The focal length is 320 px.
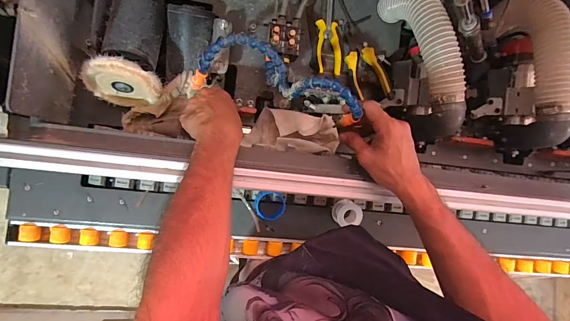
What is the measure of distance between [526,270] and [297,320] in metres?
0.625

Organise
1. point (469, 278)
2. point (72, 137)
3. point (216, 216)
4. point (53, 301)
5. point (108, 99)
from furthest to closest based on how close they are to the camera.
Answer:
point (53, 301), point (108, 99), point (72, 137), point (469, 278), point (216, 216)

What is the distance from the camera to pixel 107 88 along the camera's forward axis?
477 millimetres

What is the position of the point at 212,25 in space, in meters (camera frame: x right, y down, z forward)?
(-0.117, -0.218, 0.515)

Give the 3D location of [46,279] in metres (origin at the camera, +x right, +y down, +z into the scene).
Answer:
(-0.871, 0.435, 1.164)

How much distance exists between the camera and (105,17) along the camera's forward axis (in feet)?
1.523

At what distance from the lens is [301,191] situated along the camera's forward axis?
1.519ft

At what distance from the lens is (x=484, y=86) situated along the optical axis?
0.610 meters

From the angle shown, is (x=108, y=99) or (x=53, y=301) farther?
(x=53, y=301)

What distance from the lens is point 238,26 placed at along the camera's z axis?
557 mm

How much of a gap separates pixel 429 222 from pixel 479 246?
5.9 centimetres

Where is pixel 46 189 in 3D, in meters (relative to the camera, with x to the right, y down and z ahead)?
(-0.383, 0.046, 0.510)

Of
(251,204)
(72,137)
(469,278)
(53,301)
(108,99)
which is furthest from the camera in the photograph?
(53,301)

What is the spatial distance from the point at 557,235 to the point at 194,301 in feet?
2.546

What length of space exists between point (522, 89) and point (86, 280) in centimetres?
150.7

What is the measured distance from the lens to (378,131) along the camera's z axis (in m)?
0.432

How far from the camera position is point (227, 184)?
35.8 cm

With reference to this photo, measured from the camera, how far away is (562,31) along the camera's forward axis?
481 millimetres

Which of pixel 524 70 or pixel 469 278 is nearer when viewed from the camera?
pixel 469 278

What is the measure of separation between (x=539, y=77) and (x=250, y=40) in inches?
18.31

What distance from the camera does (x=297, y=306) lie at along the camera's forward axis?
0.325m

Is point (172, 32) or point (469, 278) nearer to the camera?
point (469, 278)

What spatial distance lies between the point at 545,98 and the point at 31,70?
2.355ft
